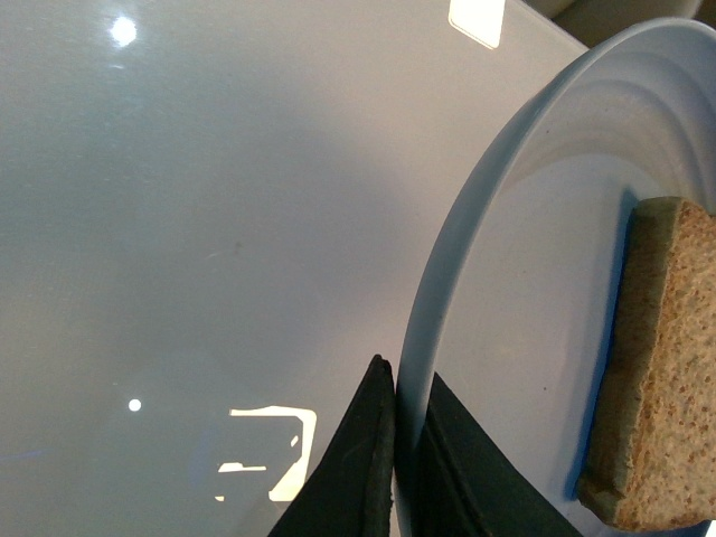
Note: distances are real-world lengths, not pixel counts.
The distance of the spot at (303, 75) from the spot at (327, 352) is about 0.219 m.
Of the pair the spot at (294, 297) and the spot at (531, 301), the one farther out is the spot at (294, 297).
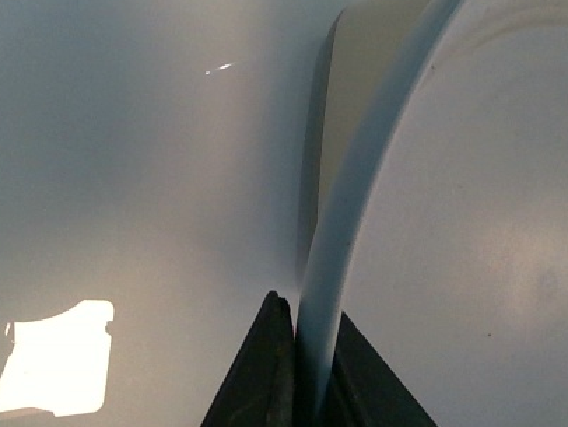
The distance of the spot at (53, 345) from the spot at (217, 100) is about 0.196 m.
Of the pair the spot at (329, 230) and the spot at (550, 317), the one farther out is the spot at (550, 317).
